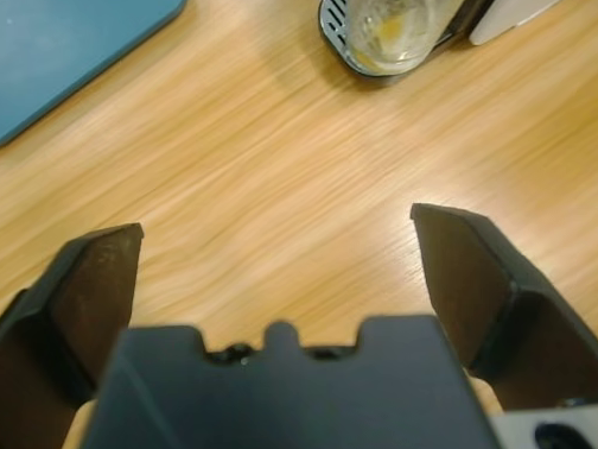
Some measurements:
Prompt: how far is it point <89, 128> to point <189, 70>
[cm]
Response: 9.5 centimetres.

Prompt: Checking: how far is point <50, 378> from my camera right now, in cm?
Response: 7.1 centimetres.

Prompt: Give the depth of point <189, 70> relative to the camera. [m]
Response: 0.293 metres.

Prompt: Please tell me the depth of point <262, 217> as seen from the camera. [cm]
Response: 27.7 centimetres.

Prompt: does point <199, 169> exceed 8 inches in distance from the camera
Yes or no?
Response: Yes.

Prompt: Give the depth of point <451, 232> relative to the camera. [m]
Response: 0.100 metres.

